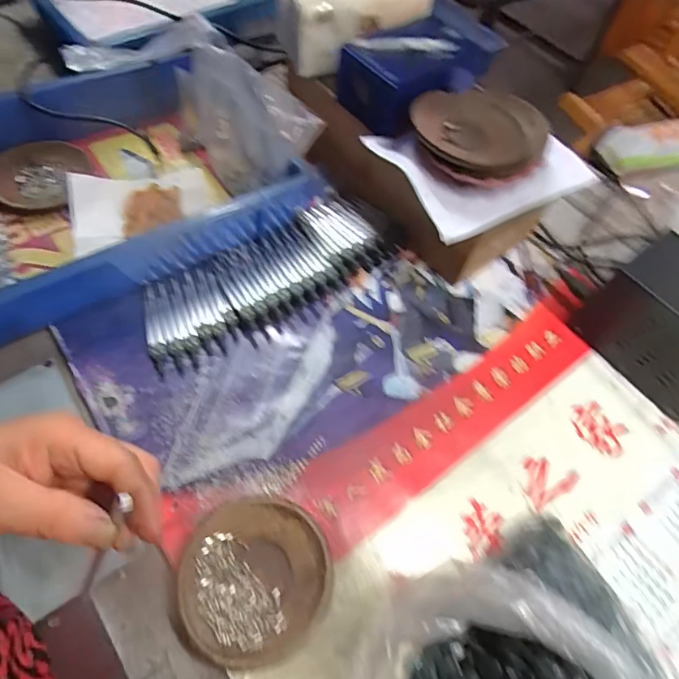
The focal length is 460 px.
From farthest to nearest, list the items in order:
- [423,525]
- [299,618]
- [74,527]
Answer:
[423,525], [299,618], [74,527]

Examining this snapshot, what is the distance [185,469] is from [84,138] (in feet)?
1.361

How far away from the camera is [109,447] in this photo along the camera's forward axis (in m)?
0.236

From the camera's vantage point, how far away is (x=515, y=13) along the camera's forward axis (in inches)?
61.40

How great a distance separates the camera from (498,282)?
1.771 ft

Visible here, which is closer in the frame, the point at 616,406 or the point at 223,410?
the point at 223,410

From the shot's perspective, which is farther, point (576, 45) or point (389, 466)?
point (576, 45)

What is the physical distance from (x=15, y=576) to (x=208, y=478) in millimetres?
146

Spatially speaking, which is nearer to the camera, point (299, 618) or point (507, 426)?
point (299, 618)

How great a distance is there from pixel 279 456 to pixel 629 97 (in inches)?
53.06

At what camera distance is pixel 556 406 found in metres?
0.467

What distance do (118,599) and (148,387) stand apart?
17.3cm

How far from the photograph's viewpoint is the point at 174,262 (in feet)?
1.586

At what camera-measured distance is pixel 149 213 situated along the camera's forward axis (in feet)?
1.696

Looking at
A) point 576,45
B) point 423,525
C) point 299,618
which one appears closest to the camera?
point 299,618

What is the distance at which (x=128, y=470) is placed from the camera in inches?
9.15

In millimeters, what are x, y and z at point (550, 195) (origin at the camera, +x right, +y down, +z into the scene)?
(211, -144, 466)

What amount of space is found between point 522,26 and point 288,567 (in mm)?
1955

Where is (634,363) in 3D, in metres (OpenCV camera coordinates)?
(0.297, 0.024, 0.474)

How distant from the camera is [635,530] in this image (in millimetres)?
417

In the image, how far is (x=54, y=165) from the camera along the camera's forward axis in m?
0.532

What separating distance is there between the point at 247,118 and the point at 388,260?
0.216 m

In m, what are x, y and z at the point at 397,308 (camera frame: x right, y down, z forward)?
(0.063, -0.034, 0.512)
